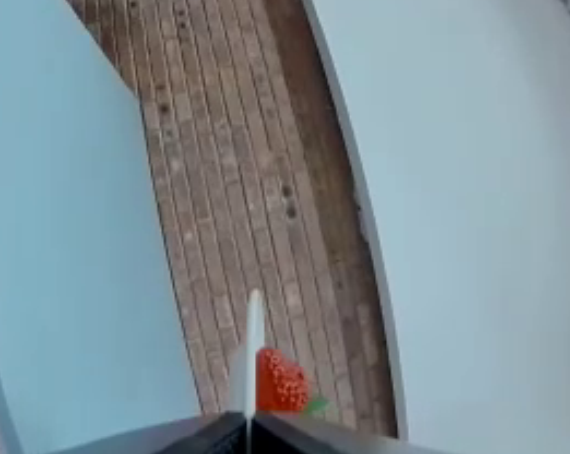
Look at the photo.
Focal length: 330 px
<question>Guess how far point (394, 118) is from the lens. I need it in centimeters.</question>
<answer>103.5 centimetres.</answer>
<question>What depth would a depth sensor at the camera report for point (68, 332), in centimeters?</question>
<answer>38.4 centimetres.</answer>
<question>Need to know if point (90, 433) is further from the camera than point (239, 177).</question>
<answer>No.</answer>
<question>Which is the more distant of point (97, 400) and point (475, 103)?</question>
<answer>Point (475, 103).</answer>
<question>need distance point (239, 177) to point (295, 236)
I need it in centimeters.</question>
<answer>27.1 centimetres.</answer>
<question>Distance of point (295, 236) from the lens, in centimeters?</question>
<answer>108.9 centimetres.</answer>
